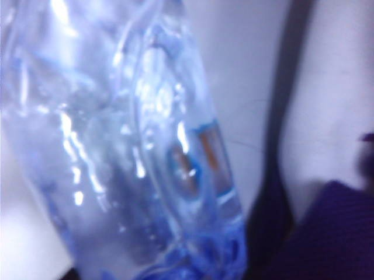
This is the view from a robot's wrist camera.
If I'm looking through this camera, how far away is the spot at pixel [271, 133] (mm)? Looks like 130 mm.
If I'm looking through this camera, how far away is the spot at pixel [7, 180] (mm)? Looks like 105 mm.
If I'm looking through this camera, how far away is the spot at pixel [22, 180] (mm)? Looks like 105 mm.
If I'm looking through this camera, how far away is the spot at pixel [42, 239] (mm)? Looks like 113 mm.
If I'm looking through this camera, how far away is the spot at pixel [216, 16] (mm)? Looks like 117 mm.
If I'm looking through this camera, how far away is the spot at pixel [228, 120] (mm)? Looks like 126 mm.
